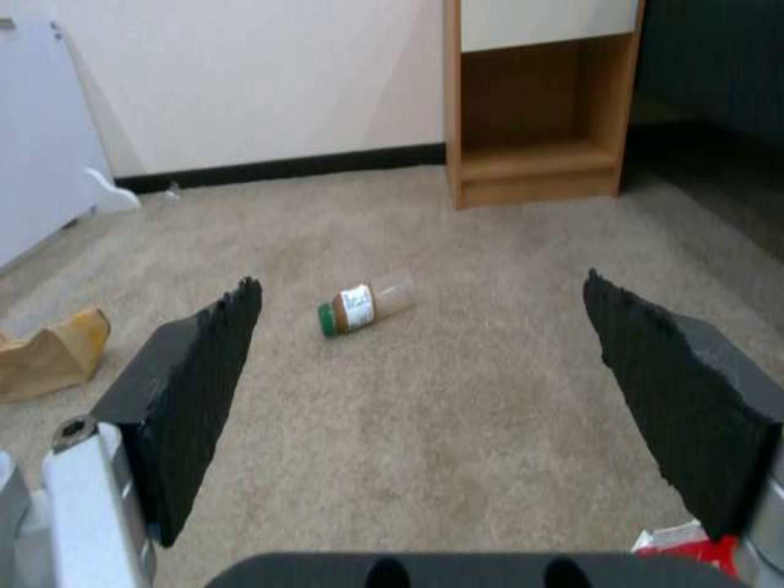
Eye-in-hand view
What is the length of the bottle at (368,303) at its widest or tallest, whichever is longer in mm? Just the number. 167
